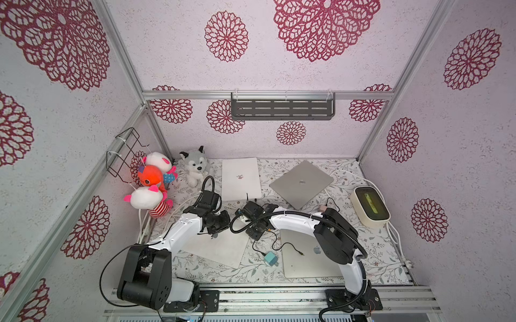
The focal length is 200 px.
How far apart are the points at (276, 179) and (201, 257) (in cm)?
56.1
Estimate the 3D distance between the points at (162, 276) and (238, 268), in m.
0.455
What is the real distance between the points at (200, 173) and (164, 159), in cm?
18.0
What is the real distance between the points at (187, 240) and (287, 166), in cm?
78.8
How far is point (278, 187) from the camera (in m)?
1.102
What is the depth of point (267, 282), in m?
0.805
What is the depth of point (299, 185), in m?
1.115
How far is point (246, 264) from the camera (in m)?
0.846
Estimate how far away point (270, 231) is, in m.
0.933
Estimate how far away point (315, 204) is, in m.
1.036
